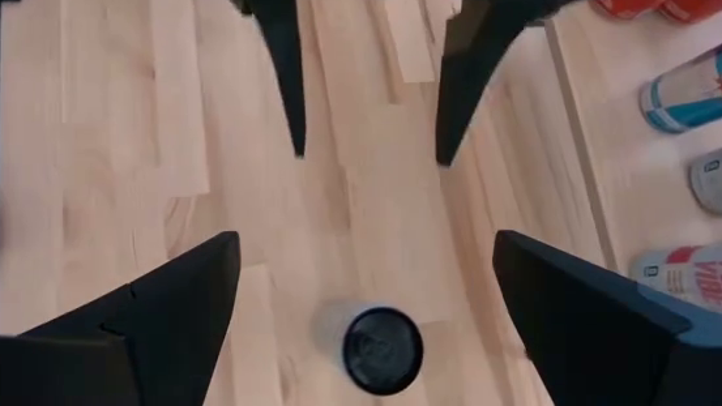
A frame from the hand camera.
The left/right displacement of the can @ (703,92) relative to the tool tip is 273 millimetres right.
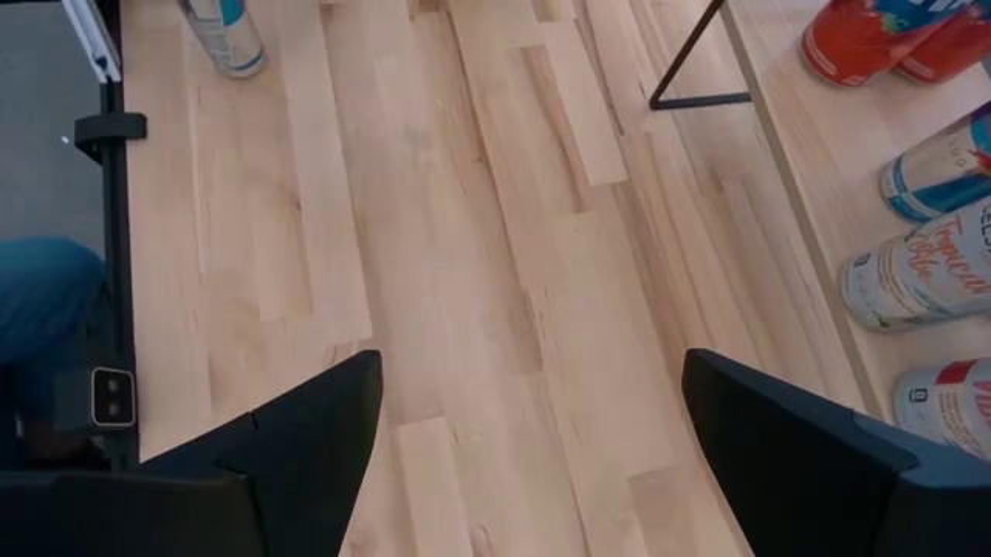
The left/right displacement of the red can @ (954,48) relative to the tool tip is 316 millimetres right.
